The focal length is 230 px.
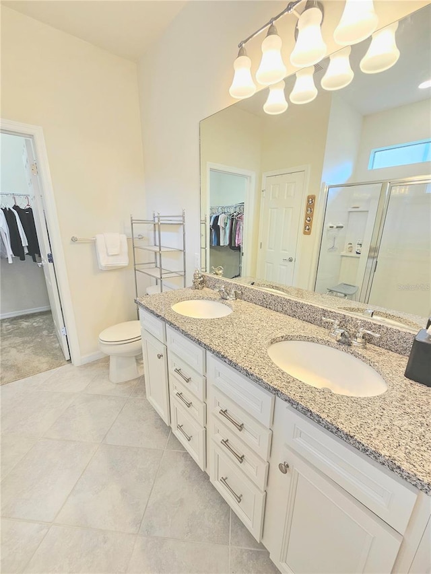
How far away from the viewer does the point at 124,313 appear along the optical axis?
2.60 metres

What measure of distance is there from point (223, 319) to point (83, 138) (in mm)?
2046

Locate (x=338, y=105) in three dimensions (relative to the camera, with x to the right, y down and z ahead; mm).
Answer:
(534, -787, 1005)

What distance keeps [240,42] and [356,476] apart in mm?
1957

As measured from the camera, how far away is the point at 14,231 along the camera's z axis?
9.76 ft

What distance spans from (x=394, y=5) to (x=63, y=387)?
2.94 metres

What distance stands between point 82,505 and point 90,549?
0.21 m

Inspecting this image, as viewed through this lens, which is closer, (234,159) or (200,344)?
(200,344)

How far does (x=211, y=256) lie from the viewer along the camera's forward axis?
5.98ft

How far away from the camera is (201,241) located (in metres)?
1.83

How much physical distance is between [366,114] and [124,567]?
82.3 inches

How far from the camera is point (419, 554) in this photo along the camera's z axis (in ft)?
1.68

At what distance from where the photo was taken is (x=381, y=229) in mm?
952

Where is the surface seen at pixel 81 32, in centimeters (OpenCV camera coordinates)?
(-101, -193, 175)

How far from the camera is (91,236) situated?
7.23ft

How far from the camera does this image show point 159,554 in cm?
100

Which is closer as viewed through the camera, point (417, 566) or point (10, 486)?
point (417, 566)

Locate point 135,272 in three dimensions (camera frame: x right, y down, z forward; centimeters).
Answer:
(-89, -16, 254)

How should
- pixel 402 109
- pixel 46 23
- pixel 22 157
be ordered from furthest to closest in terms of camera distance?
pixel 22 157
pixel 46 23
pixel 402 109

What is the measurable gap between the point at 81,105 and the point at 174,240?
1352mm

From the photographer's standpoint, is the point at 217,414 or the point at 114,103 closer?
the point at 217,414

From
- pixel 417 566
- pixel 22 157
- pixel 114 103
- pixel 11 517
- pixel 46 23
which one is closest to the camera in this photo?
pixel 417 566

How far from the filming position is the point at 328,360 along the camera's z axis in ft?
3.24
